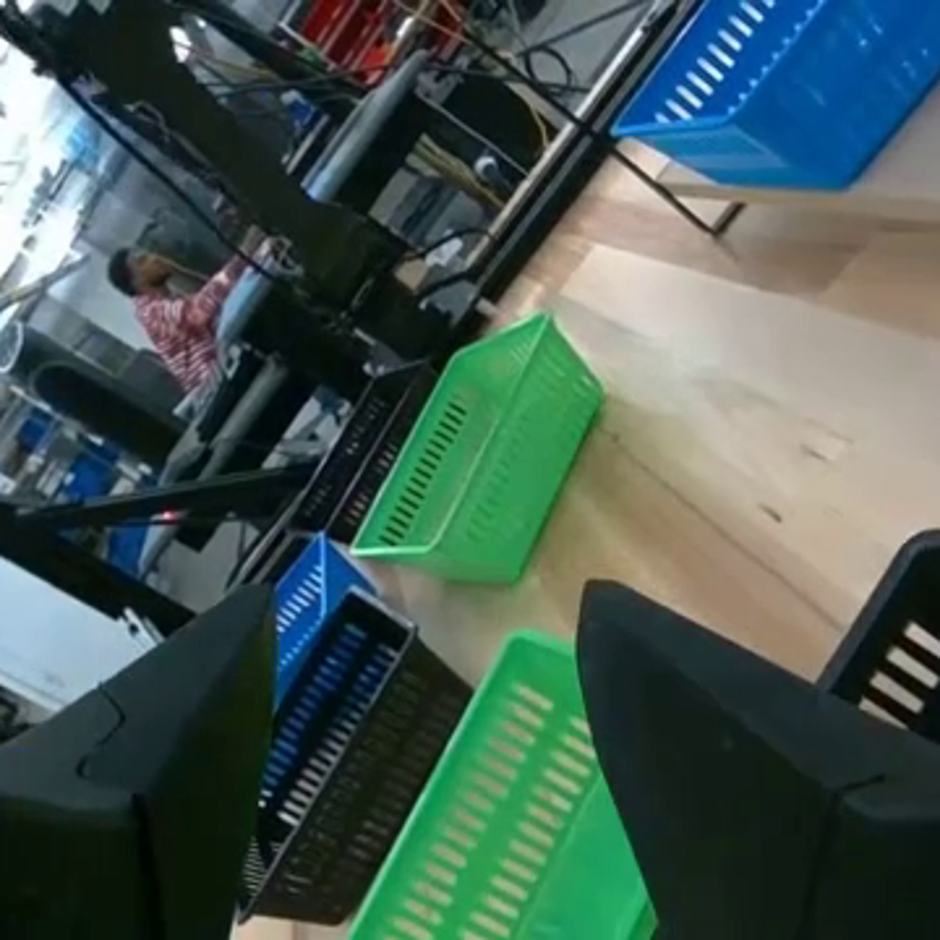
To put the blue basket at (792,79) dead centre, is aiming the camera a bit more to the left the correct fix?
no
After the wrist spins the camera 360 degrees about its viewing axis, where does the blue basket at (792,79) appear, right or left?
right
